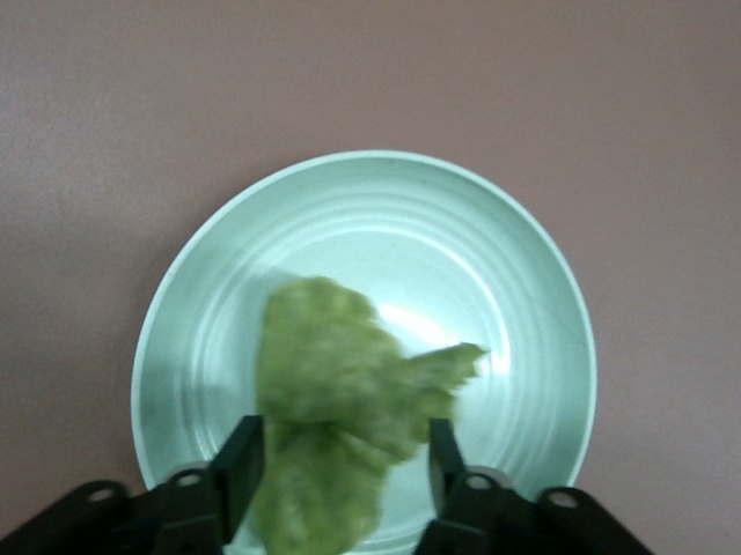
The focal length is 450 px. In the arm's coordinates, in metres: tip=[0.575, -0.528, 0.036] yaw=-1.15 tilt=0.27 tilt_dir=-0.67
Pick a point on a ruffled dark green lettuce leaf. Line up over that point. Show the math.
Ruffled dark green lettuce leaf: pixel (335, 423)
Going straight down, the gripper lands at: (337, 435)
Offset right in the image: about 0.000 m
Offset up in the image: about 0.005 m
Image right, in the arm's axes = (cos(yaw), sin(yaw)) = (cos(-1.15), sin(-1.15)) = (0.408, -0.913)
Image up, in the arm's axes = (-sin(yaw), cos(yaw)) = (0.913, 0.408)
Move = offset right * image right + offset up * image up = 0.000 * (0.408, -0.913) + 0.005 * (0.913, 0.408) = (0.005, 0.002) m
New position = tip + move = (0.575, -0.528) + (0.005, 0.002) = (0.580, -0.526) m
Distance to move = sqrt(0.005^2 + 0.002^2) = 0.005 m
Already lined up (within 0.02 m)? 0.005 < 0.02, so yes
